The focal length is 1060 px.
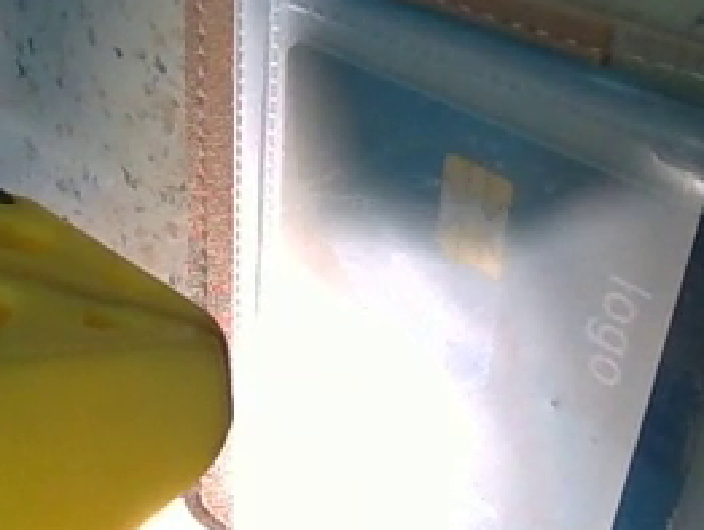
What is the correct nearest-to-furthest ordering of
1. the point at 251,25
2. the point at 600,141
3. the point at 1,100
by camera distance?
the point at 600,141
the point at 251,25
the point at 1,100

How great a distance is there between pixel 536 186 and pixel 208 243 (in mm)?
70

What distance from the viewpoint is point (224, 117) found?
0.139 m

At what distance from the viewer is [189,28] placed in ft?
0.468

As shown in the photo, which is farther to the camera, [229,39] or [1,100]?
[1,100]

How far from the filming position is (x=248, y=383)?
0.142m

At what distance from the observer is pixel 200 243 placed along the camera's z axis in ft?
0.516

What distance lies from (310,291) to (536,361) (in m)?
0.031

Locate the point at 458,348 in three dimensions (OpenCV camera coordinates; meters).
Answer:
(0.011, 0.008, 0.107)

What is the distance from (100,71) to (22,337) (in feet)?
0.247

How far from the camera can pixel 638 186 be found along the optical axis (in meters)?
0.088

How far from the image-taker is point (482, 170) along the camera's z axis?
9.9 centimetres

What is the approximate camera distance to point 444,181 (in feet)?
0.337

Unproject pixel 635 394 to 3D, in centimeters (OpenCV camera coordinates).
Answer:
(2.6, 1.2, 9.6)

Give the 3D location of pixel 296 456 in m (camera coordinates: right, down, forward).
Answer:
(-0.007, 0.025, 0.139)

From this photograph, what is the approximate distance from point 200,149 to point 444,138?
57mm

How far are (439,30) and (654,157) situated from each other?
2.6cm

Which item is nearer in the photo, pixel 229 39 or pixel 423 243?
pixel 423 243

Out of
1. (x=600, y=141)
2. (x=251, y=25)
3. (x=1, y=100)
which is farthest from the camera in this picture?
(x=1, y=100)

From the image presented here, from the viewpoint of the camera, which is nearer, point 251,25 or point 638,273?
point 638,273

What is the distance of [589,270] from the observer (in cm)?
9.4

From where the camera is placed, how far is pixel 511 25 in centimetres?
10.7
